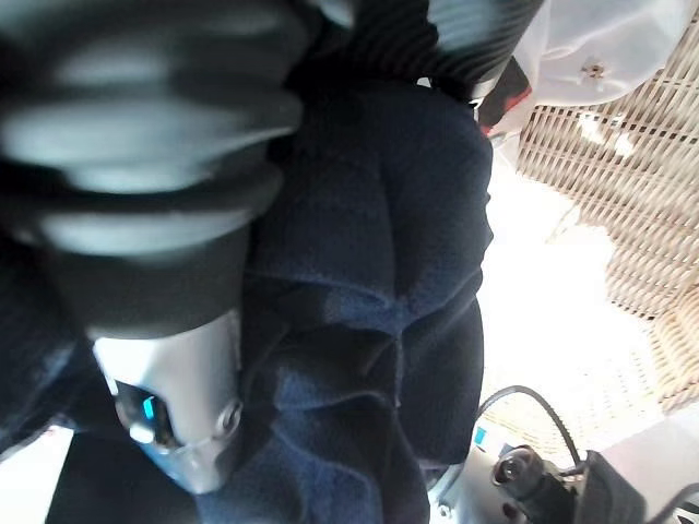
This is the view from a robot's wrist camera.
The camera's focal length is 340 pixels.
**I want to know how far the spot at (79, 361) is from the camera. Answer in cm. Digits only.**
6.7

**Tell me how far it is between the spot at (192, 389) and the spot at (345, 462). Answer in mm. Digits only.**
36

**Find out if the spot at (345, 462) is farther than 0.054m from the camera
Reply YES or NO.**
YES

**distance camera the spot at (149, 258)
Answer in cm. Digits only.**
5.4

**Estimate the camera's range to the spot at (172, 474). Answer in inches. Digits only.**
3.0

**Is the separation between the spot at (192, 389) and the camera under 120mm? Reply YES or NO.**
YES

